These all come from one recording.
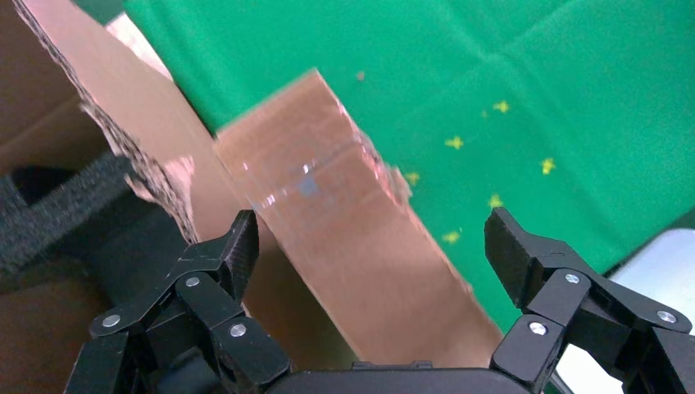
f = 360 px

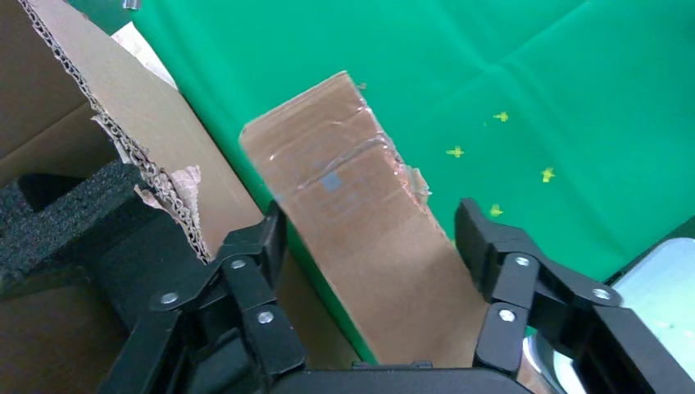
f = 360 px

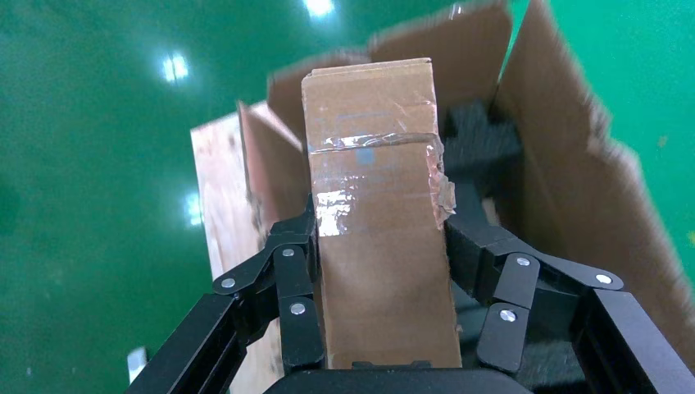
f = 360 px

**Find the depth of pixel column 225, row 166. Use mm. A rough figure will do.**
554 mm

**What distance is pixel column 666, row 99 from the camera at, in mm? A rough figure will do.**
439 mm

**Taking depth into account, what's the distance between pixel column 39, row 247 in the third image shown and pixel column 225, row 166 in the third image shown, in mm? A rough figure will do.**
382 mm

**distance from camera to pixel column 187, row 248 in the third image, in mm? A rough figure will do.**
559 mm

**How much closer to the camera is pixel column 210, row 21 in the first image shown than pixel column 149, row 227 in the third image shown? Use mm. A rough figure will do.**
213 mm

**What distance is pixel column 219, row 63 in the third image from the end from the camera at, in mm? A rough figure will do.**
366 mm

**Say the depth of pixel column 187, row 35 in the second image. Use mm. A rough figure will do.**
364 mm

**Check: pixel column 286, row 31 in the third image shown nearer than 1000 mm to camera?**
yes

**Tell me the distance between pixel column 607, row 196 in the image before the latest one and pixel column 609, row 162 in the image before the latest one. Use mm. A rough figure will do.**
35 mm

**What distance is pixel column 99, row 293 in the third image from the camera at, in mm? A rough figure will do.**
581 mm

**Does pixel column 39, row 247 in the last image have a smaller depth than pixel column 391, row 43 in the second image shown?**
no

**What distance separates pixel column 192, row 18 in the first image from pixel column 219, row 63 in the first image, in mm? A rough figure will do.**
54 mm

